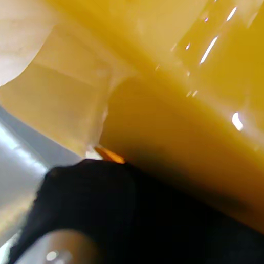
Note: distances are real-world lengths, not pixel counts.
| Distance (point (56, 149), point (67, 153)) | 2 centimeters |
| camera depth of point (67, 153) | 53 centimeters |
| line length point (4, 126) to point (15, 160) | 6 centimeters |
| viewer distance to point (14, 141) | 54 centimeters |
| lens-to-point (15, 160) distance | 54 centimeters |
